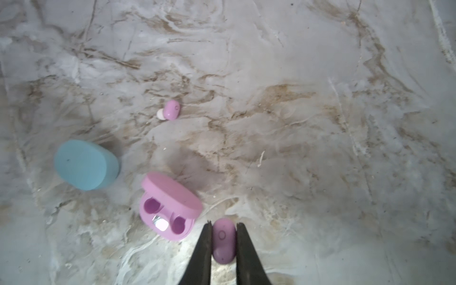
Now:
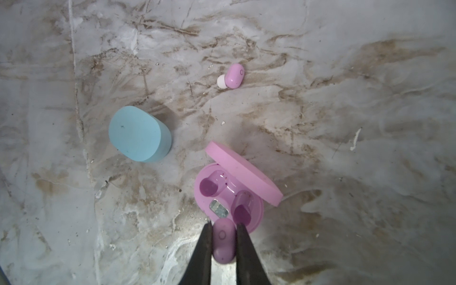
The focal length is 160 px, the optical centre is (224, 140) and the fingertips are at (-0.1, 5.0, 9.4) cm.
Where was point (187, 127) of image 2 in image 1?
[133, 154]
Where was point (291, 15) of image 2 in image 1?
[217, 57]
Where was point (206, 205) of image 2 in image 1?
[150, 221]
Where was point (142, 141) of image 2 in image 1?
[88, 173]
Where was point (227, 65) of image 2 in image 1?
[166, 98]
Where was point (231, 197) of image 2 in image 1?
[169, 213]
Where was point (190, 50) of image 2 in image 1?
[133, 82]
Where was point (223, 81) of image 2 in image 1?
[161, 115]
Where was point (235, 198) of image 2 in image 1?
[172, 213]
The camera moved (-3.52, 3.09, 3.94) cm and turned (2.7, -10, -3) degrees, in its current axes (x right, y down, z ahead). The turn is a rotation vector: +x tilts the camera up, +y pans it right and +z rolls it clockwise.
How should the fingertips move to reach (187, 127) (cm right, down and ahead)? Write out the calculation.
In image 1: (133, 154)
Lens distortion: small, but non-square pixels can throw off triangulation
Depth: about 16.1 cm
Right of the camera = (x - centre x) * depth / focal length = (187 - 224) * 16.1 / 160 = -3.7 cm
Down from the camera = (y - centre y) * depth / focal length = (127 - 140) * 16.1 / 160 = -1.3 cm
From the fingertips = (right, down, depth) - fingertips = (-3.7, -1.3, 16.1) - (-0.1, 5.0, 9.4) = (-3.6, -6.3, 6.7) cm
If I closed now, would that point be between the fingertips? no
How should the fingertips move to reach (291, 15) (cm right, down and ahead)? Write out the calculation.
In image 1: (217, 57)
Lens distortion: small
Without the rotation = (217, 57) rotated by (-2.7, 10, 3) degrees = (249, 66)
Disparity in y = 66 - 15 = 51 px
Pixels from centre = 66 - 140 = -74 px
Depth = (focal length * move down - pixels from centre * move ahead) / disparity = (160 * 3.09 - (-74) * 3.94) / 51 = (494.4 - (-291.56)) / 51 = 785.96 / 51 = 15.4 cm
Right of the camera: about 6.5 cm
Down from the camera: about -11.3 cm
From the fingertips = (right, down, depth) - fingertips = (6.5, -11.3, 15.4) - (-0.1, 5.0, 9.4) = (6.6, -16.3, 6.0) cm
If I closed now, would that point be between the fingertips? no
